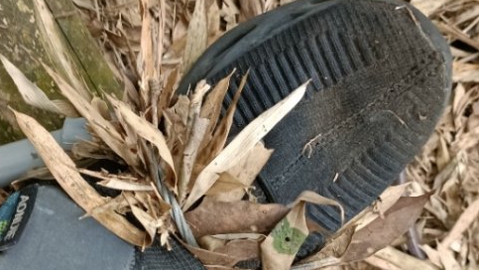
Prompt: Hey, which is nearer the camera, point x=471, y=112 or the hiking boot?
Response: the hiking boot

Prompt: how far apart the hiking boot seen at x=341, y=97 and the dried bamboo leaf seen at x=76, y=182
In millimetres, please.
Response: 154 mm

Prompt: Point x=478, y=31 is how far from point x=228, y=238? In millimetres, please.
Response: 258 mm

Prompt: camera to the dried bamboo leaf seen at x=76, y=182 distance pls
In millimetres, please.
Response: 468 mm

